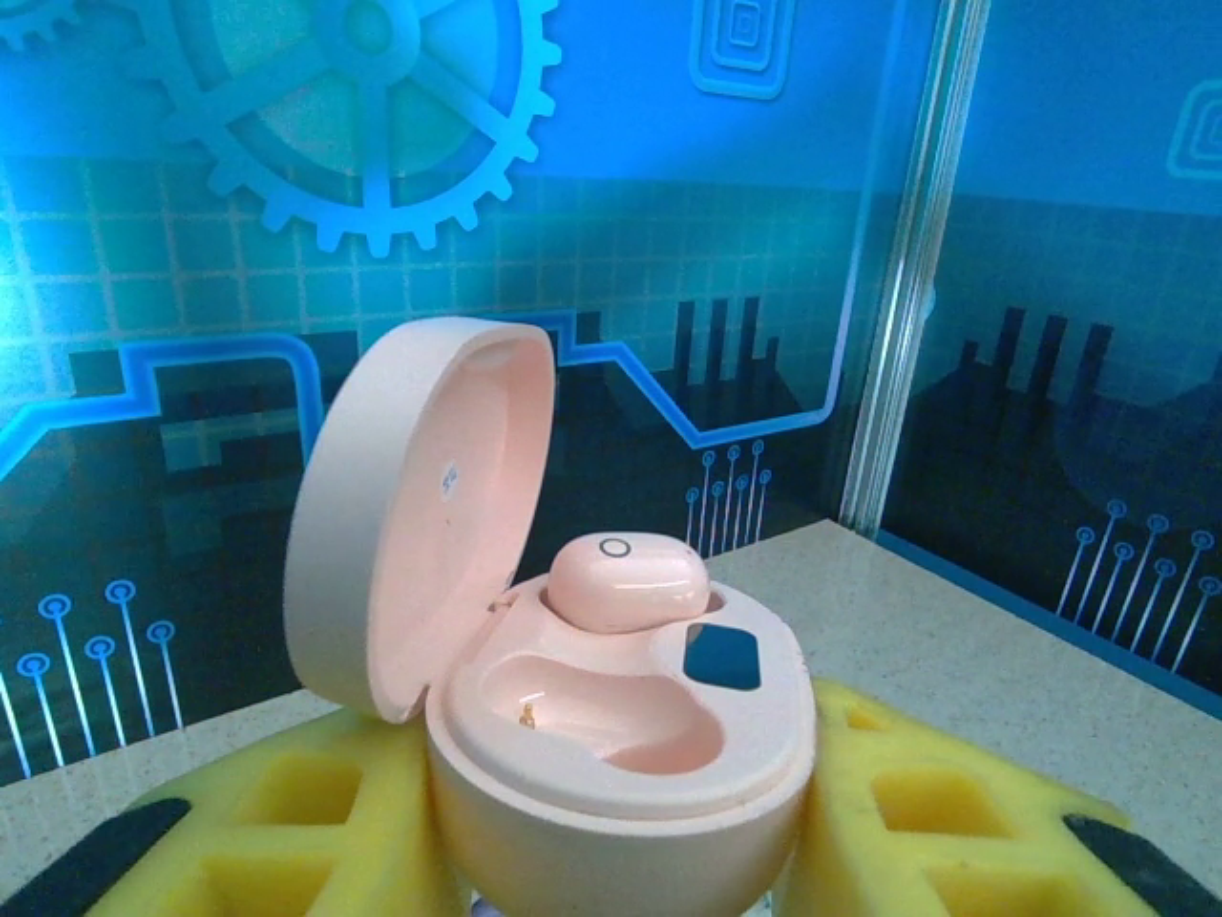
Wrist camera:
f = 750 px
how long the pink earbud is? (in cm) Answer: 2.0 cm
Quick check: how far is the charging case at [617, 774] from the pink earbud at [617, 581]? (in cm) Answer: 2.9 cm
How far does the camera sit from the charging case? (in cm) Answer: 6.0 cm
